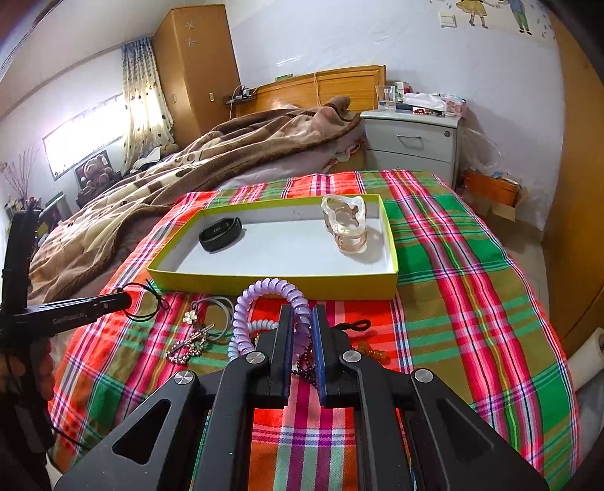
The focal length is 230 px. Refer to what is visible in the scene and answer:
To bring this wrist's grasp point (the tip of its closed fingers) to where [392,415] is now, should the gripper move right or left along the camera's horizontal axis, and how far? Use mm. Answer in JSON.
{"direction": "right", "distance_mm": 24}

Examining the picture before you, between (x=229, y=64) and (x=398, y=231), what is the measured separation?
7.617ft

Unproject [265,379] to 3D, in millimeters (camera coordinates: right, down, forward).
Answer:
(-11, 42, 69)

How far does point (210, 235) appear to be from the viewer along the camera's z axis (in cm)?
32.5

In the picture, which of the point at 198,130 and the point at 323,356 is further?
the point at 198,130

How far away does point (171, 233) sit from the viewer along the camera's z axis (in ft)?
1.22

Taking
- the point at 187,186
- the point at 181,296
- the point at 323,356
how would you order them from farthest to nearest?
the point at 187,186, the point at 181,296, the point at 323,356

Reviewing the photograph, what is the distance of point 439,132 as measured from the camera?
2.115 ft

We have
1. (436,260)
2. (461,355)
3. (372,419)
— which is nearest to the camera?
(372,419)

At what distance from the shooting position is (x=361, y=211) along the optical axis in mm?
246

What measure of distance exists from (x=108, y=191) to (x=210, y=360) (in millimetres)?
1687

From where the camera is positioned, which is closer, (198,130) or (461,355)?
(461,355)

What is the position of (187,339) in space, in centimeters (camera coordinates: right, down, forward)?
(-10.8, 8.2, 19.2)

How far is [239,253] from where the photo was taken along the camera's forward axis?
28.4cm

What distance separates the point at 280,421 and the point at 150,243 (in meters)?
0.37

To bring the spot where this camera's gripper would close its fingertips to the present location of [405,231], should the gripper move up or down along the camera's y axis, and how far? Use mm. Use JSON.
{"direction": "up", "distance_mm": 64}

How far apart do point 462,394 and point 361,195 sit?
0.25 meters

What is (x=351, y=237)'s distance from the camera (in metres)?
0.23

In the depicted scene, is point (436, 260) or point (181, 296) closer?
point (436, 260)

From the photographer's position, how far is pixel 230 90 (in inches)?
67.15

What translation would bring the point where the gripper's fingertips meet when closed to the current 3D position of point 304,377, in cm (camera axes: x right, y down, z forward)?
(0.2, 5.4, 2.4)

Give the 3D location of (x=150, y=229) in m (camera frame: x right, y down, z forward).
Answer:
(-0.397, -0.063, 0.522)

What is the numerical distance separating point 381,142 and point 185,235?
832 millimetres

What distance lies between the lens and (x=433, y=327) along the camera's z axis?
164 millimetres

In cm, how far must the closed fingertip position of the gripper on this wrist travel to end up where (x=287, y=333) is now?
3.8

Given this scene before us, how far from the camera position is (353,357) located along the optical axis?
0.248 ft

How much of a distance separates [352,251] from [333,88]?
137.0 centimetres
